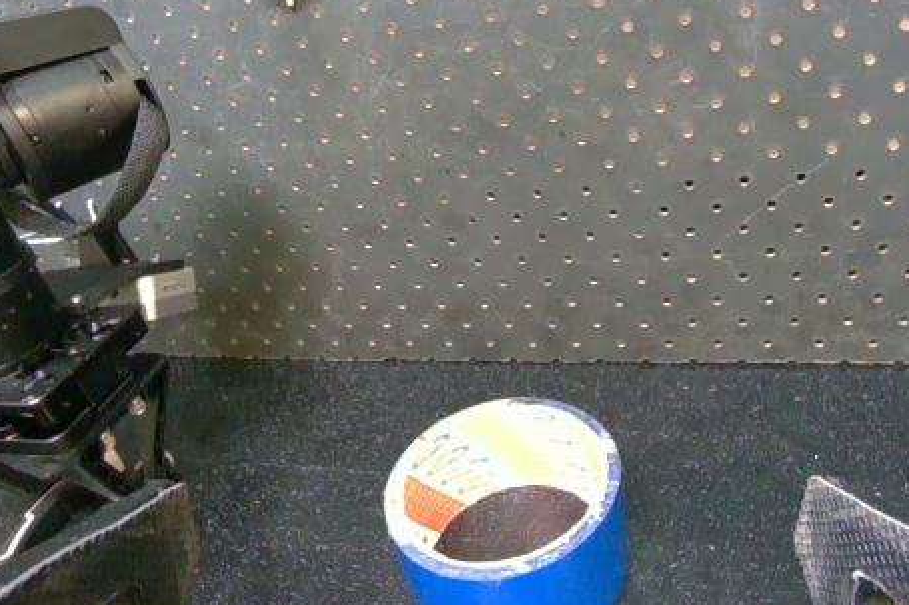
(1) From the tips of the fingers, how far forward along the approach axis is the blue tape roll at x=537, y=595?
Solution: 0.072 metres
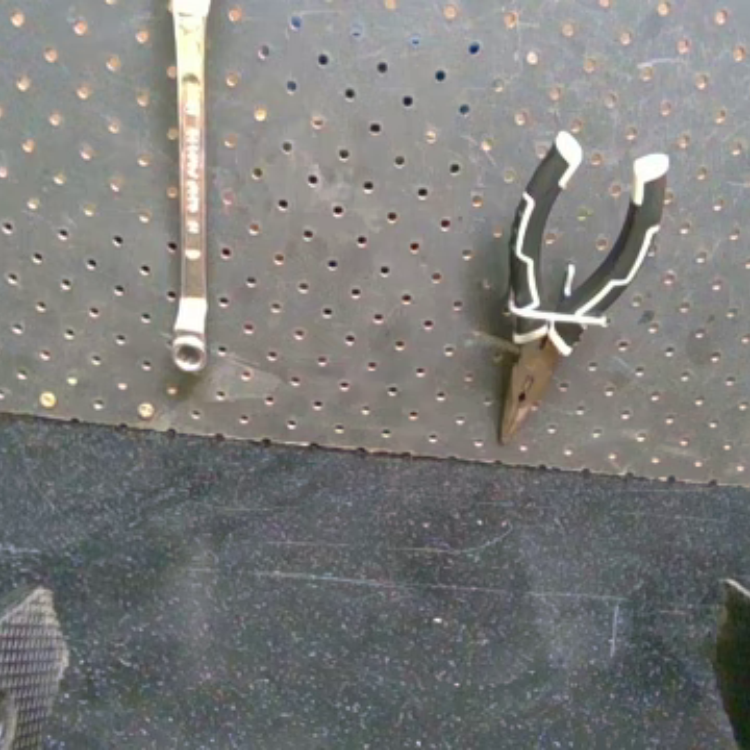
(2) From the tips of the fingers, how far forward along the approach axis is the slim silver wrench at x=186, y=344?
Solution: 0.222 metres
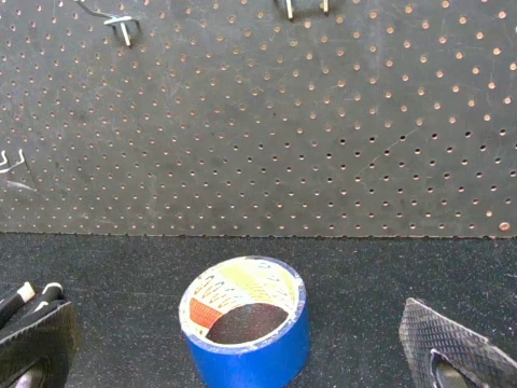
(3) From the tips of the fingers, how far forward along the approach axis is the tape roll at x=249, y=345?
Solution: 0.074 metres
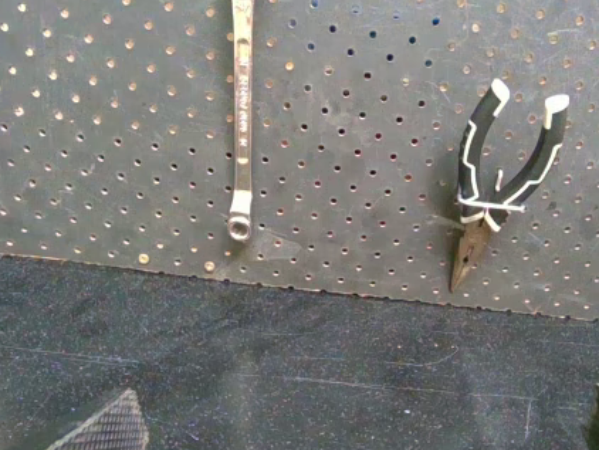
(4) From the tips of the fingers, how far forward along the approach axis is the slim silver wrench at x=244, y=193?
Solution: 0.237 metres
